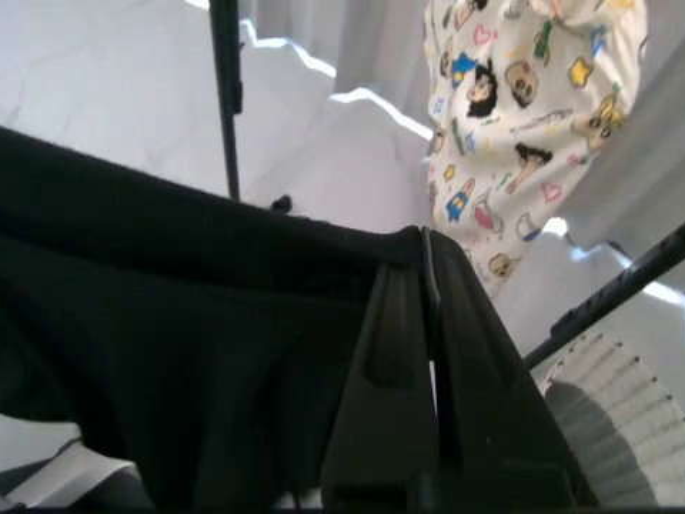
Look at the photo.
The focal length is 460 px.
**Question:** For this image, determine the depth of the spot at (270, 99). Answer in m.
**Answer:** It's about 1.56 m away.

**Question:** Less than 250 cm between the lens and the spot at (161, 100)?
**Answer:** yes

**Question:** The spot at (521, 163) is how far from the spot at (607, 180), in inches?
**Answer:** About 37 in apart.

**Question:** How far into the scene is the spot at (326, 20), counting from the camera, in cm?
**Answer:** Looks like 151 cm.

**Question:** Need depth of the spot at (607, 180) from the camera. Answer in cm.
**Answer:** I'd estimate 124 cm.

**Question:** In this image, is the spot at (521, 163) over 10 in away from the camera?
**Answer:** yes

